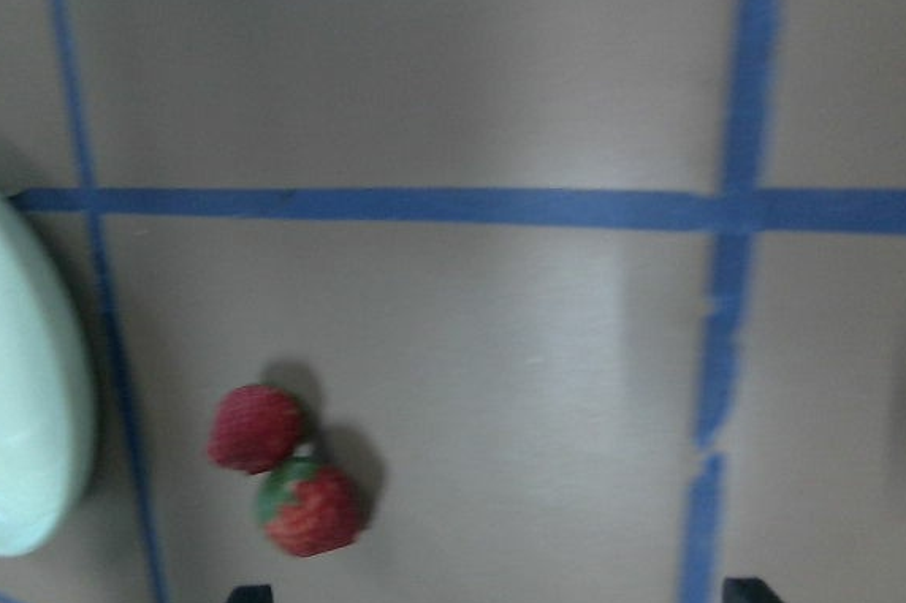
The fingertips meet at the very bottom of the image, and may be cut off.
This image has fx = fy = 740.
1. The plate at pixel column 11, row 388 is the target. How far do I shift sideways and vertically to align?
It needs 21.4 centimeters left and 1.4 centimeters up.
